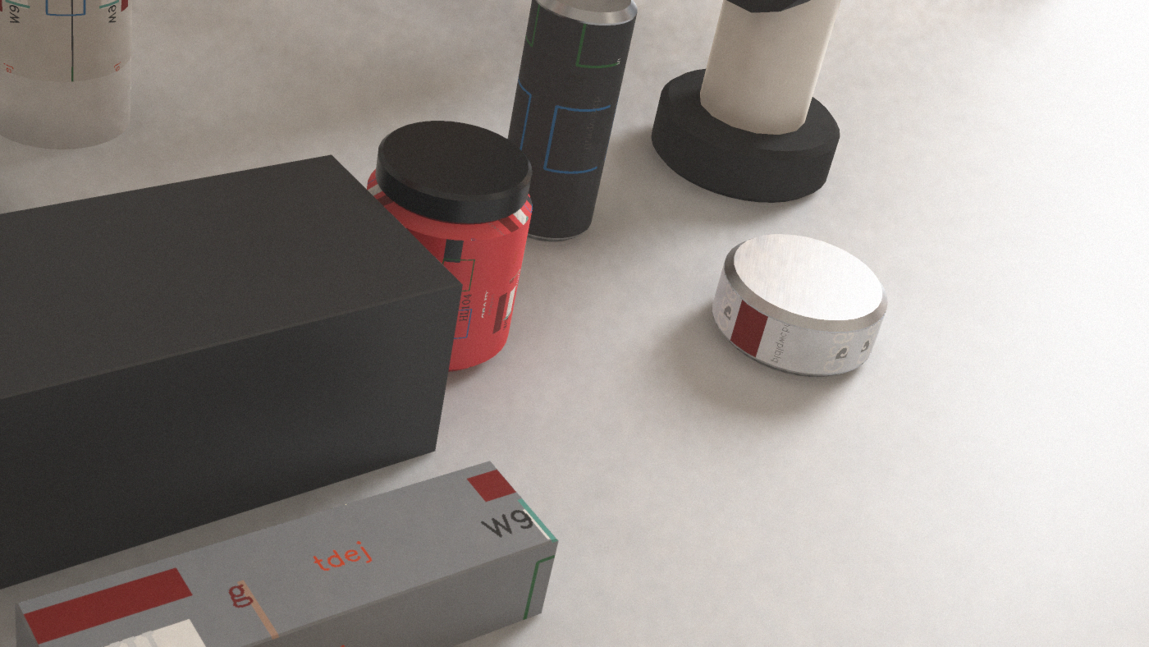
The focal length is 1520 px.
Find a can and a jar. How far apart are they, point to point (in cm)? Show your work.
Can: pixel (798, 305), depth: about 74.5 cm
Jar: pixel (462, 218), depth: about 65.6 cm
Difference across the image: about 16.2 cm
Depth difference = 74.5 - 65.6 = 8.9 cm
Distance = sqrt(difference across the image^2 + depth difference^2) = sqrt(16.2^2 + 8.9^2) = 18.5 cm
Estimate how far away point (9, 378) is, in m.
0.51
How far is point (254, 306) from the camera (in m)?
0.57
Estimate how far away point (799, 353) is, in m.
0.74
